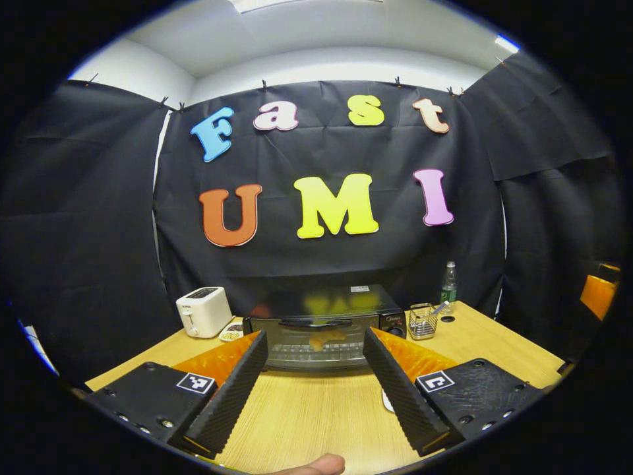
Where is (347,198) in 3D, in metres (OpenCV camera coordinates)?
(0.133, -0.186, 0.874)

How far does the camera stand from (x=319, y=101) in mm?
891

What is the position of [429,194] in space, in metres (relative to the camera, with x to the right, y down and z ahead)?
(0.505, -0.222, 0.829)

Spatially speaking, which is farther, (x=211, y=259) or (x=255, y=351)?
(x=211, y=259)

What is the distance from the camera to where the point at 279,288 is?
855 mm

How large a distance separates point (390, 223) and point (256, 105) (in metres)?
0.97

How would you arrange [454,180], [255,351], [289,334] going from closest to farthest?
[255,351] < [289,334] < [454,180]

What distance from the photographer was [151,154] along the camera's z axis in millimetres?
736

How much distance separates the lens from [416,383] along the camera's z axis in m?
0.06

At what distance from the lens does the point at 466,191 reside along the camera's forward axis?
2.573ft

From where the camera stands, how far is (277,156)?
89.1cm

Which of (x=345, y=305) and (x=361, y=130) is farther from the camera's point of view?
(x=361, y=130)

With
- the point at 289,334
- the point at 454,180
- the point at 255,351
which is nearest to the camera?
the point at 255,351

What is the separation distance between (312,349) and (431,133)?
3.779ft

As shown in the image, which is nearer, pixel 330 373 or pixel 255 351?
pixel 255 351

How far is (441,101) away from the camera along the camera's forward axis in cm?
81.5

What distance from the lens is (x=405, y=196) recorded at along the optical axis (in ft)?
2.77

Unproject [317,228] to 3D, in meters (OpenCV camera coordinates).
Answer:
(0.004, -0.042, 0.872)

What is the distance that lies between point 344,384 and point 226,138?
119.3cm

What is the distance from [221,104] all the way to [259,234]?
903 millimetres

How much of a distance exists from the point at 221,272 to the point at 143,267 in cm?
39.2

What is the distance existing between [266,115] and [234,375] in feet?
3.79

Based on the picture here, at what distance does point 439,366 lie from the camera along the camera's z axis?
76mm
